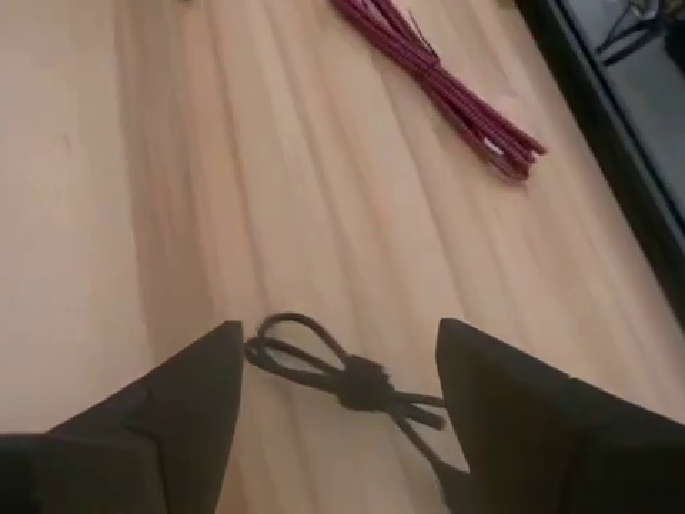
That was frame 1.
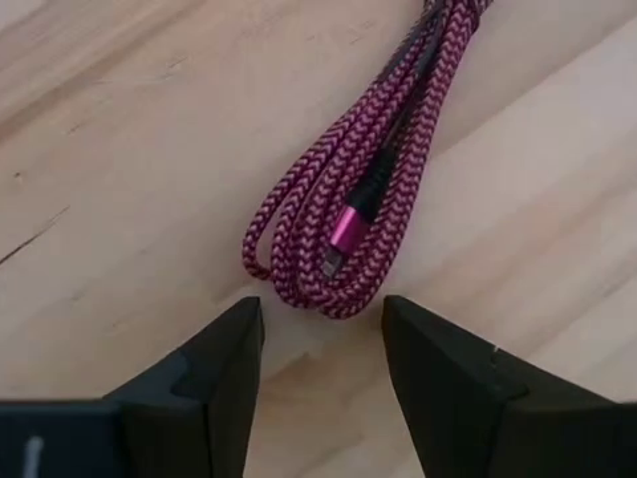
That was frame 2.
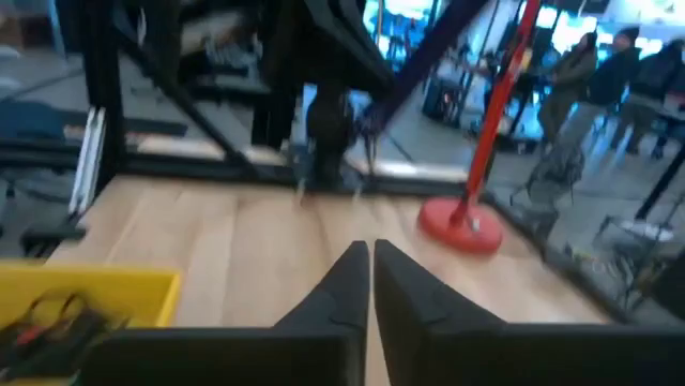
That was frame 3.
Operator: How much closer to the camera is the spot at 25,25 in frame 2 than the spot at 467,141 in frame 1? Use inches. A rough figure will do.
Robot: 7 inches
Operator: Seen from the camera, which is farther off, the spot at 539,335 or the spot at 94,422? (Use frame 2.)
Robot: The spot at 539,335
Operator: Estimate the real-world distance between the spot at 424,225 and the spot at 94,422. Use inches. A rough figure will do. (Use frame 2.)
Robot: 4 inches
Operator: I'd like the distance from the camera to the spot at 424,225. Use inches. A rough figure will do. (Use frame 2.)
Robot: 4 inches
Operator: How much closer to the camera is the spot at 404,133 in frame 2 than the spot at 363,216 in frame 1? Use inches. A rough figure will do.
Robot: 5 inches
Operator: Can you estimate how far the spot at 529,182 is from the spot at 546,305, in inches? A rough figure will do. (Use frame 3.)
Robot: 115 inches
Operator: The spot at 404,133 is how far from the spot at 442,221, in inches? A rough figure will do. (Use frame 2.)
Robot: 1 inch
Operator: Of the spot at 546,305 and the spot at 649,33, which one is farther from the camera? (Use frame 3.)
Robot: The spot at 649,33
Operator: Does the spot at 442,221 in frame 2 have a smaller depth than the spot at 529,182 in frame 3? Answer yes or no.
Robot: Yes
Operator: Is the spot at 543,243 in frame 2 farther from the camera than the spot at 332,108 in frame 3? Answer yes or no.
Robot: No
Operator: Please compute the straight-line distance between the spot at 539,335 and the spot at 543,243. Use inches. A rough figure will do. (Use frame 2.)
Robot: 1 inch
